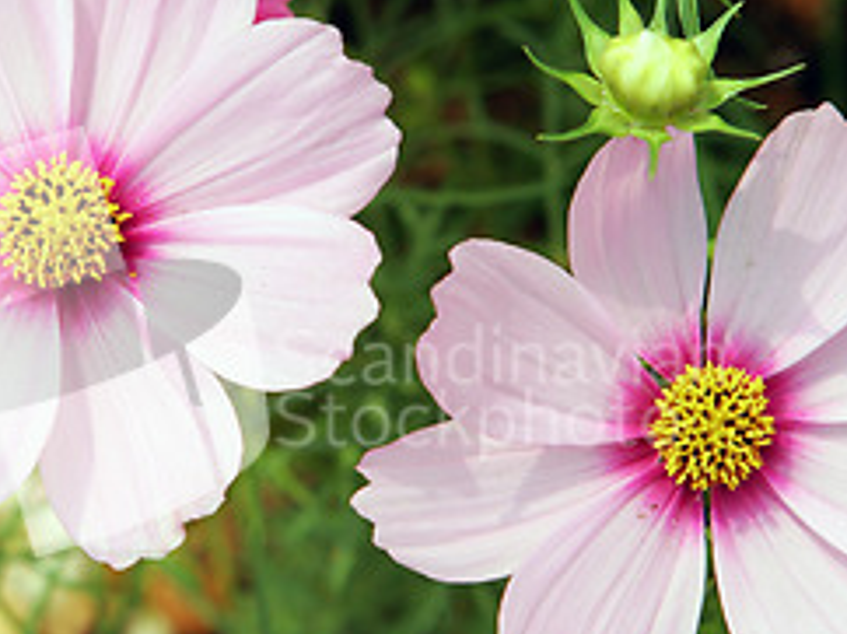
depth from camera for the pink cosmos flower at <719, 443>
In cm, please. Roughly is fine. 28 cm.
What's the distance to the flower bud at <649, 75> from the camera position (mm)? 258 mm.
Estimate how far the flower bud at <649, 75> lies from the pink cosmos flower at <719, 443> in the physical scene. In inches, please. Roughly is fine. 2 in.
